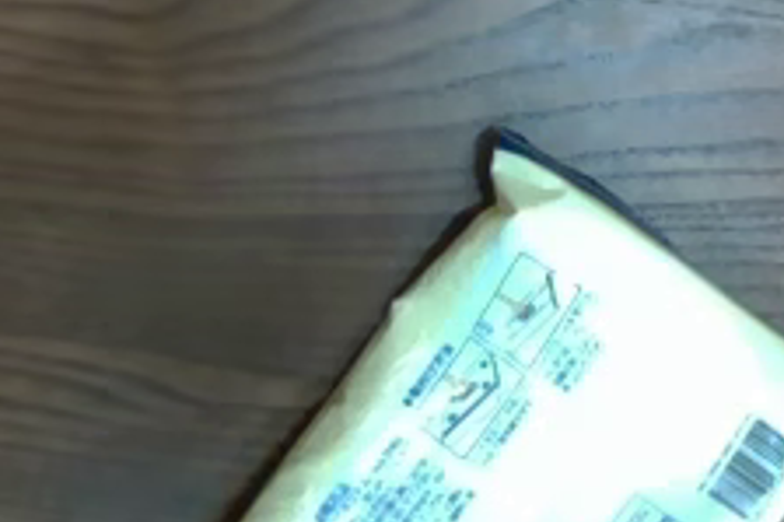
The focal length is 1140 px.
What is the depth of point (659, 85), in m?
0.341
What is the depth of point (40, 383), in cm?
33.8
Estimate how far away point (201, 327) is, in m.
0.339
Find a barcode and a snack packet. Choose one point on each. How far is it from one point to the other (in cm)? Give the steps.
Barcode: pixel (750, 474), depth ≈ 30.8 cm
Snack packet: pixel (572, 439), depth ≈ 31.8 cm
Offset in the image plane ≈ 4.8 cm
Depth offset = 31.8 - 30.8 = 1.0 cm
Total distance = √(offset in the image plane² + depth offset²) = √(4.8² + 1.0²) = 4.9 cm
